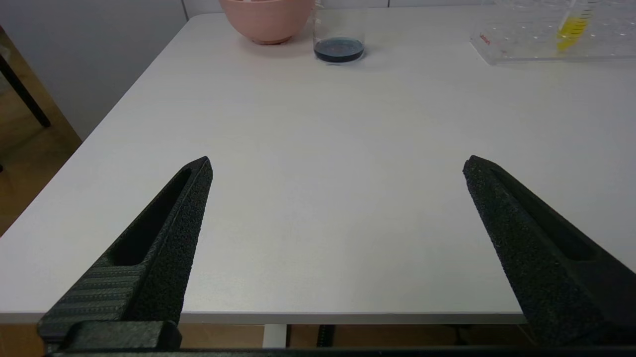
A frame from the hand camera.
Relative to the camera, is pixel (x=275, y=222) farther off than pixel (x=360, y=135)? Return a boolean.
False
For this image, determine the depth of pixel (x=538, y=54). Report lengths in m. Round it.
Relative to the camera, pixel (x=538, y=54) sits at a depth of 0.43m.
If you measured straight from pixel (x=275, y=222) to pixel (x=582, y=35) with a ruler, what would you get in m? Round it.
As the crow flies, pixel (x=275, y=222) to pixel (x=582, y=35) is 0.48m.
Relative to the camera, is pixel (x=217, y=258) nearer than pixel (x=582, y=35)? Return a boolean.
True
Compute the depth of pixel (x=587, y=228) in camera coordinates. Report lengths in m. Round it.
The distance from the camera to pixel (x=587, y=228) is 0.25m.
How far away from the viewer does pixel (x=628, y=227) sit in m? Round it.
Pixel (x=628, y=227) sits 0.24m from the camera.
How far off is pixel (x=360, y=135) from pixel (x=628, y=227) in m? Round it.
The segment joining pixel (x=628, y=227) and pixel (x=360, y=135) has a length of 0.23m.
